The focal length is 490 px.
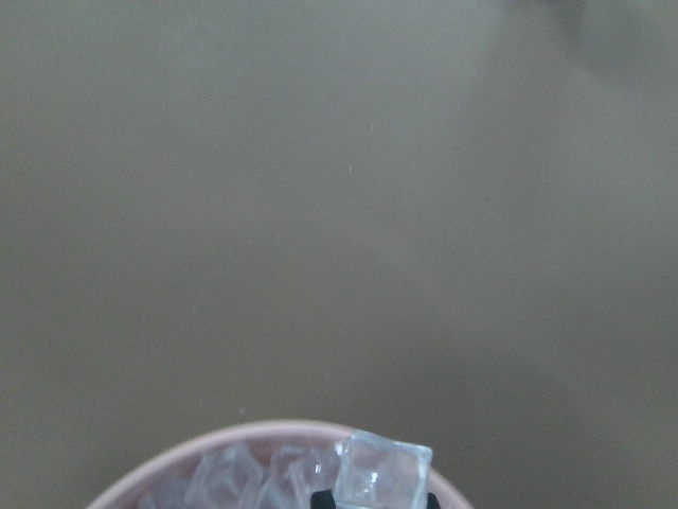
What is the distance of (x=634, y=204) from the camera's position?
1.096ft

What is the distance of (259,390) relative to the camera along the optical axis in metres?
0.273

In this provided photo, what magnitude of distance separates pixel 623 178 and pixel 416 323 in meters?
0.180

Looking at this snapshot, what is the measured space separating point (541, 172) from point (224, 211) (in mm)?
208

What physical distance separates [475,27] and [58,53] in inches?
10.64

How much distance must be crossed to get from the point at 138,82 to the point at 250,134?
0.074 metres

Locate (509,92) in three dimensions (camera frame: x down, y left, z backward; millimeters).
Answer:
(-113, -116, -337)

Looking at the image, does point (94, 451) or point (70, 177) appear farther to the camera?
point (70, 177)

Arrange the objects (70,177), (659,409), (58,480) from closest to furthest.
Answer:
1. (58,480)
2. (70,177)
3. (659,409)

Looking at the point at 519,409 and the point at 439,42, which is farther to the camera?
the point at 439,42

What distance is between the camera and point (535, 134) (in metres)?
0.334

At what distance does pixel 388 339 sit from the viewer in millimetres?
290

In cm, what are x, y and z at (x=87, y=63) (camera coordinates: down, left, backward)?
(-11.7, 15.2, -29.6)

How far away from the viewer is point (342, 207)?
302 millimetres

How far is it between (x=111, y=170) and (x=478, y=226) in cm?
22.4

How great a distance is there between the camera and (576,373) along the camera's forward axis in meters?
0.304

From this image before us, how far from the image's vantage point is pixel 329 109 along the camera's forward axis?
0.314 metres

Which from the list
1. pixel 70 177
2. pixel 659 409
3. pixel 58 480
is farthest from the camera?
pixel 659 409

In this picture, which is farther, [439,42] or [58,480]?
[439,42]

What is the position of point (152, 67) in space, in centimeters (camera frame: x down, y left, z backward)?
(-11.6, 11.5, -30.1)

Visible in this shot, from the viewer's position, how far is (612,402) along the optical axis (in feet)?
0.996

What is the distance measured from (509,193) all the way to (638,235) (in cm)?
9.4

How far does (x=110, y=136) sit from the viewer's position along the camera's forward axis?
11.38 inches
